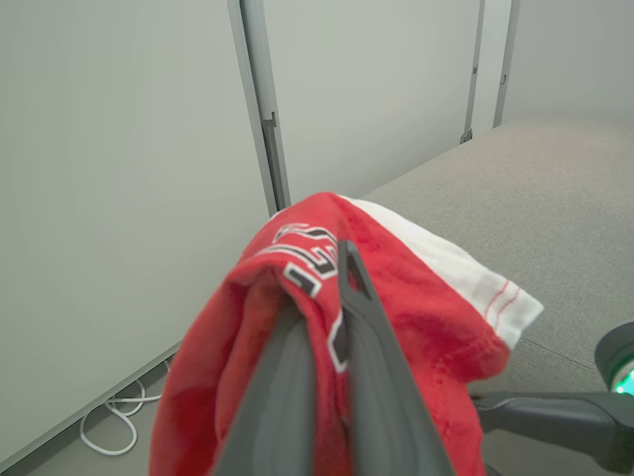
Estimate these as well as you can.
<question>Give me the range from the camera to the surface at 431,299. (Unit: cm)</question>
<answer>10.4 cm</answer>
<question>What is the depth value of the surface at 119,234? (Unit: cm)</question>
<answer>59.0 cm</answer>
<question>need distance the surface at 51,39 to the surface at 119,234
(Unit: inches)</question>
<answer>12.0 in</answer>
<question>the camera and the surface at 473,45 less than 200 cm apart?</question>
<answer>Yes</answer>
